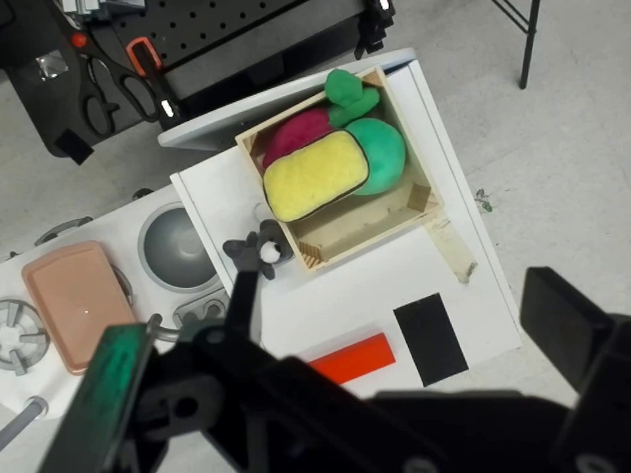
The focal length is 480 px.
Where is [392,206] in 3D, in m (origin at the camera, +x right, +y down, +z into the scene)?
(0.073, -0.028, 0.457)

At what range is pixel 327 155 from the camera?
1.172 ft

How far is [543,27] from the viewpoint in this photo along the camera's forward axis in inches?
48.12

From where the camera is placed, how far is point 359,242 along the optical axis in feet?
1.380

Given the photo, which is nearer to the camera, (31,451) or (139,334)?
(139,334)

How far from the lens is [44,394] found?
0.861m

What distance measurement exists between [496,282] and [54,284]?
0.702 meters

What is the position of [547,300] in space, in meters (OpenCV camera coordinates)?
(0.070, 0.019, 0.147)

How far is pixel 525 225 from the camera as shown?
1292mm

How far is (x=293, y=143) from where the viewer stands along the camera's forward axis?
39.0 centimetres

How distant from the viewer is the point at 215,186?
45.4 centimetres

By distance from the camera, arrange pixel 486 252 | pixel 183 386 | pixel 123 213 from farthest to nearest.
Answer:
pixel 123 213, pixel 486 252, pixel 183 386

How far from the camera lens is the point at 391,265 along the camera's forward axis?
0.470 meters

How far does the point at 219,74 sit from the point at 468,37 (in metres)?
0.882

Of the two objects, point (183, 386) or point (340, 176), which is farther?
point (340, 176)

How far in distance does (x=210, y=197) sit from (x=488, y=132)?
0.995 meters

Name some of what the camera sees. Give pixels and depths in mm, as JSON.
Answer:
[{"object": "red block", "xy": [354, 358], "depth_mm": 473}, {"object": "grey soft toy", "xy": [254, 246], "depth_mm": 438}]

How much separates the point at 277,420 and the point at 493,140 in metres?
1.290
